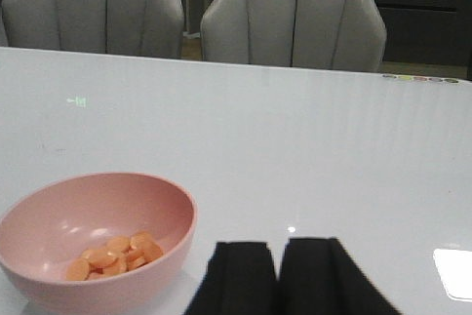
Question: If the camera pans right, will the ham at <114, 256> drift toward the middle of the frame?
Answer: No

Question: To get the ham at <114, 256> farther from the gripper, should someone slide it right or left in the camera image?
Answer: Left

